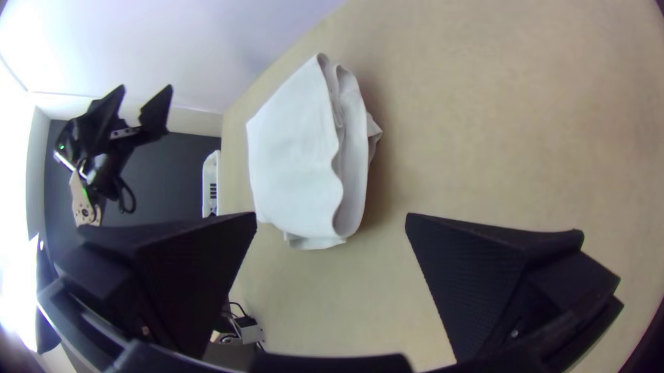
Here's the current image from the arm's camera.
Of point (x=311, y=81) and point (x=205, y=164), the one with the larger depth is point (x=205, y=164).
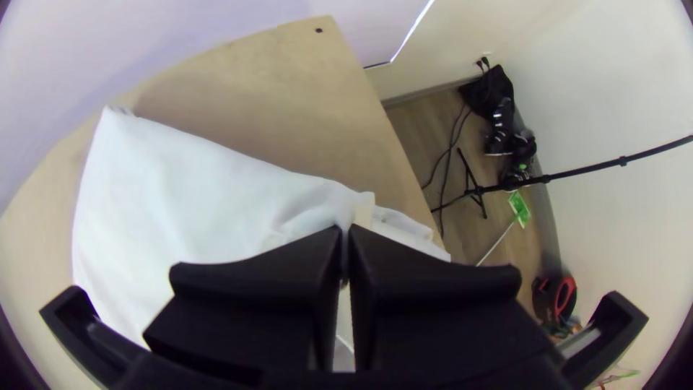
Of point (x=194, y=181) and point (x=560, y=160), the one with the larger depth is point (x=560, y=160).
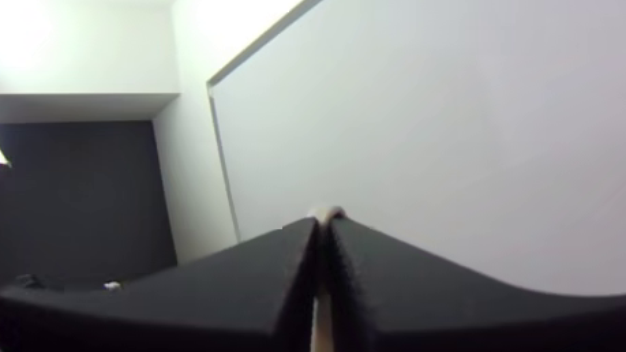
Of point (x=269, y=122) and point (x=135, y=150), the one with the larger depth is point (x=135, y=150).
